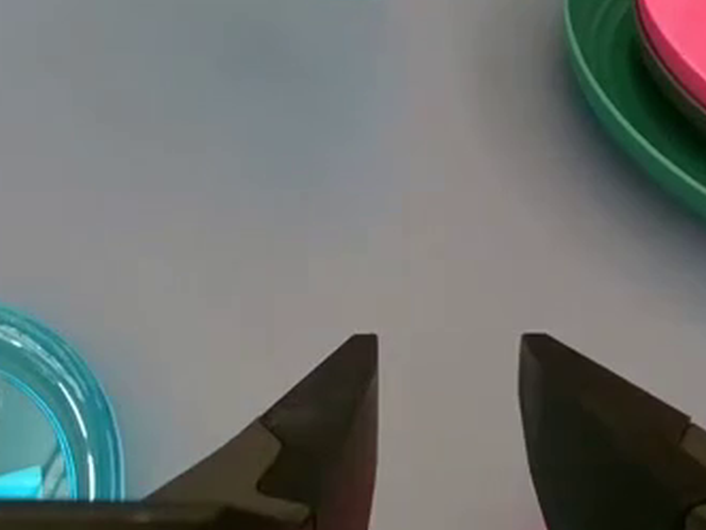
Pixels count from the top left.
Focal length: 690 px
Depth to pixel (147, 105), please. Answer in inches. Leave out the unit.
12.0
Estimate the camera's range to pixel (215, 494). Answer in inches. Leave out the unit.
2.3
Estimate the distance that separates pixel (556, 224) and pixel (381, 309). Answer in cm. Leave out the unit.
8.4
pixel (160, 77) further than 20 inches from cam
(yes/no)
No.
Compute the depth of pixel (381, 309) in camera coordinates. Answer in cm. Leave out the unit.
25.7
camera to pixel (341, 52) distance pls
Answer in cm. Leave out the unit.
32.8
